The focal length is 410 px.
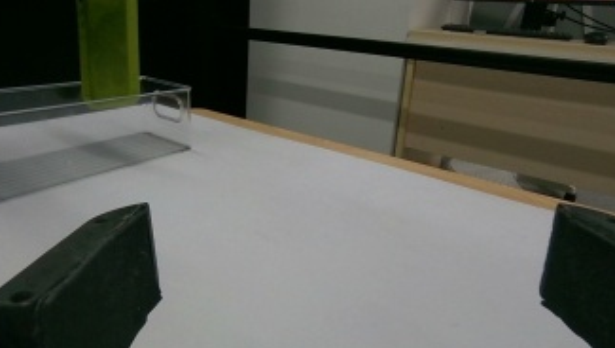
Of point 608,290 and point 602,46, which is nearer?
point 608,290

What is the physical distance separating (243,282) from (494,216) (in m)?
0.24

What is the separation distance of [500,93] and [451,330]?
1.28 meters

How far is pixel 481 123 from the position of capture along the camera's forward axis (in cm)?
139.5

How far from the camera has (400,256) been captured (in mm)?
299

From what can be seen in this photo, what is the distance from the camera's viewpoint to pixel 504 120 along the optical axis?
53.10 inches

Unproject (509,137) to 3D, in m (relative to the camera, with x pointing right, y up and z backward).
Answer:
(0.668, 0.121, -1.352)

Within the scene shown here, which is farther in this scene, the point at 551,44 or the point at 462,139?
the point at 462,139

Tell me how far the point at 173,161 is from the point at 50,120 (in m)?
0.13

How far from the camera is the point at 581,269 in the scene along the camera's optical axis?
7.9 centimetres

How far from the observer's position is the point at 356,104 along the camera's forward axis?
1.62m

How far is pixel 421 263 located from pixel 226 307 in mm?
140

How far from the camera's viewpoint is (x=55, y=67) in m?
1.32

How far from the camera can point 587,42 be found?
124.4cm

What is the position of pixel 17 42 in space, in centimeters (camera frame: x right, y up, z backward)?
(-84.7, 38.4, -122.1)

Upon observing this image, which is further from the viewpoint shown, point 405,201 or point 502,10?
point 502,10

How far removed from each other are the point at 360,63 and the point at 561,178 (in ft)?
2.60

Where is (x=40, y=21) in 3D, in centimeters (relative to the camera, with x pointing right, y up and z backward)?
(-80.2, 45.7, -125.7)

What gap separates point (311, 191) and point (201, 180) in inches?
4.36

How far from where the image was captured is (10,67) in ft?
4.00

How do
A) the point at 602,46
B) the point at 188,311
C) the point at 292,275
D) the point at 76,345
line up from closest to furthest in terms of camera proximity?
the point at 76,345 < the point at 188,311 < the point at 292,275 < the point at 602,46

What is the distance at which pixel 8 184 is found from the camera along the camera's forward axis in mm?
347

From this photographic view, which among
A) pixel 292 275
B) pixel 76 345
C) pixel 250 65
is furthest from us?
pixel 250 65
